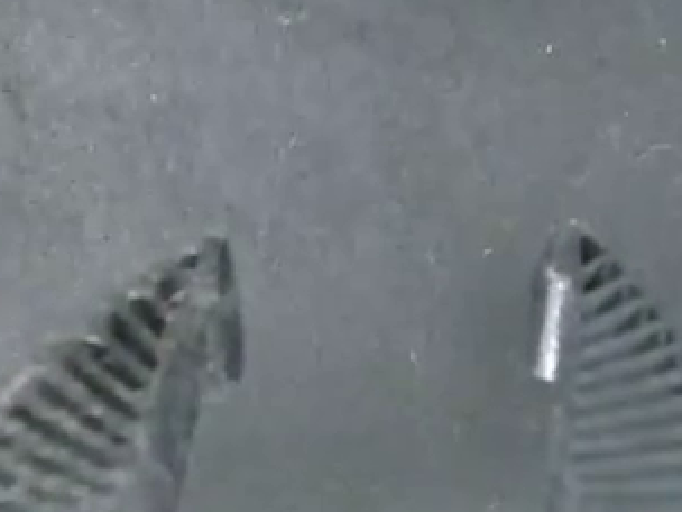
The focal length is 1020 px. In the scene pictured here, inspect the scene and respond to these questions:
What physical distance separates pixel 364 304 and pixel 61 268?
0.189 feet

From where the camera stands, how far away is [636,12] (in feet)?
0.593

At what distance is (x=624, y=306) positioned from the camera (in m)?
0.112

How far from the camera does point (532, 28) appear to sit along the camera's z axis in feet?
0.590

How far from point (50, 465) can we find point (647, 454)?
5.4 centimetres

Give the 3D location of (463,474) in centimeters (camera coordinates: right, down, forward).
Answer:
(2.5, 4.4, 21.6)

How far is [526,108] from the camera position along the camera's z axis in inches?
7.32

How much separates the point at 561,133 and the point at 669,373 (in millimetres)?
92

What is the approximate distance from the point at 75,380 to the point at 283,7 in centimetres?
9.2

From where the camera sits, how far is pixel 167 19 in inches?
6.81

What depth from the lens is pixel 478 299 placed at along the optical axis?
0.200 m

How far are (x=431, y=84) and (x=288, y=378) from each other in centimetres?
6.4

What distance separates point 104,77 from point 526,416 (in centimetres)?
10.7

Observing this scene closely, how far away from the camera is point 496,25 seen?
179mm

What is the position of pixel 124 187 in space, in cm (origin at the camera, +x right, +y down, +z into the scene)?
(-3.9, -1.2, 18.4)

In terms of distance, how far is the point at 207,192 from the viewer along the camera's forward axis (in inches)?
7.32

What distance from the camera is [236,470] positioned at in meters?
0.210

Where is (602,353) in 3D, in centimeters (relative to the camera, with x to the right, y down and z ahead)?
(2.6, 1.0, 10.7)
